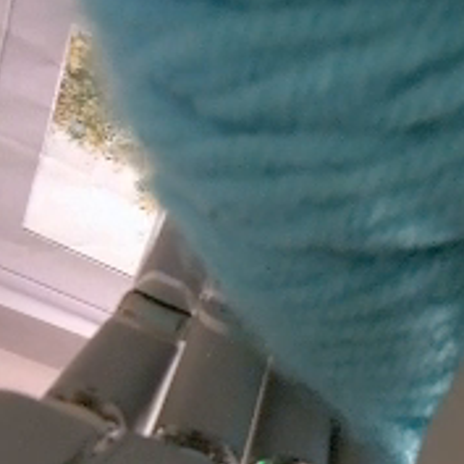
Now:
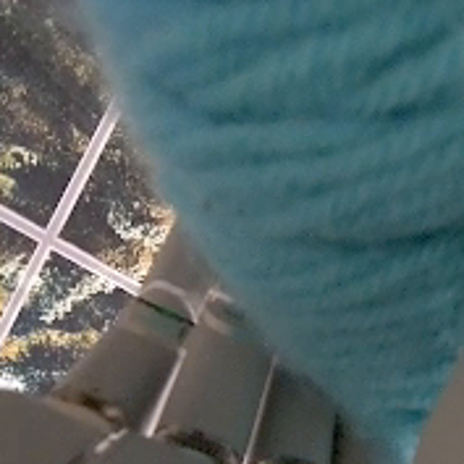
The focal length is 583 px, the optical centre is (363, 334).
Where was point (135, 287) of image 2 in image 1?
hidden
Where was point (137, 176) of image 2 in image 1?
hidden
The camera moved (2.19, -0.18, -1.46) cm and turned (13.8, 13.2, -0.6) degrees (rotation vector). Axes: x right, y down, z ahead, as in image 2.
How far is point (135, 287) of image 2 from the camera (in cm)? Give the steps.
Match in image 1: hidden, so can't triangulate
Depth by eye ≈ 57.5 cm
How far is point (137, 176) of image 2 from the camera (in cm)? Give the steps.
Match in image 1: hidden, so can't triangulate
Depth by eye ≈ 54.6 cm
